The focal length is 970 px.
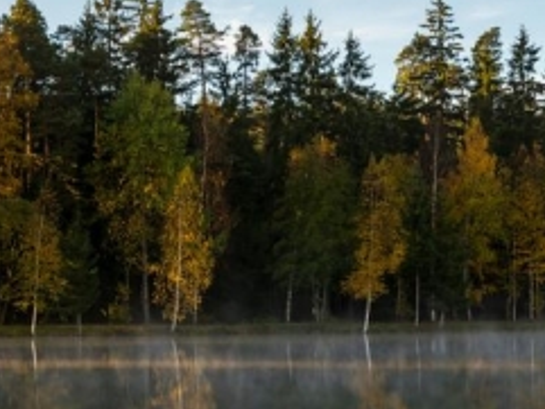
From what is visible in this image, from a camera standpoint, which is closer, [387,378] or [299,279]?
[387,378]

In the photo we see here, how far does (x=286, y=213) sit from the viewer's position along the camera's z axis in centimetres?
7398

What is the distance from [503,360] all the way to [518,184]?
34.2 meters

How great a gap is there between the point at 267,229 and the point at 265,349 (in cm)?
2148

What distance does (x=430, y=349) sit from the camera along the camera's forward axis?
54.5m

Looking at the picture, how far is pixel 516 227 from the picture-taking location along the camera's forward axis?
76428 millimetres

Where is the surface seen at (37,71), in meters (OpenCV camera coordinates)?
(-17.44, -10.00, 71.58)

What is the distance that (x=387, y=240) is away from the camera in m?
69.5

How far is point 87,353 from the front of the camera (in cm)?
4861

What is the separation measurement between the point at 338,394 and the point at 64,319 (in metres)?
37.3

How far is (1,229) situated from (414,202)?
30.3 meters

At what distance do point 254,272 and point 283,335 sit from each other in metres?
10.9

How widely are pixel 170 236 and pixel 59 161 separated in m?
10.3

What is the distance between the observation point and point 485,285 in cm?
7873

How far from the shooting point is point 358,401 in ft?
96.7

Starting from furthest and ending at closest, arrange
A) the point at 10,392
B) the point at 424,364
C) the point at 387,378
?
the point at 424,364
the point at 387,378
the point at 10,392

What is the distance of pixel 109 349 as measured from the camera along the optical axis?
5241 cm

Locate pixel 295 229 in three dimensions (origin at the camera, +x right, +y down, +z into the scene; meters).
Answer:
(1.56, 1.83, 71.45)

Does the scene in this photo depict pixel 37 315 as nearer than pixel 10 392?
No

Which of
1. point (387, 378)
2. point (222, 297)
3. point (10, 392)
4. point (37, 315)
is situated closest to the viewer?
point (10, 392)

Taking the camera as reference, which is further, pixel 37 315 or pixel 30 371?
pixel 37 315

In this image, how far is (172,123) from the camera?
226 ft

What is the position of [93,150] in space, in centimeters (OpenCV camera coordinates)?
(-1334, -412, 7230)
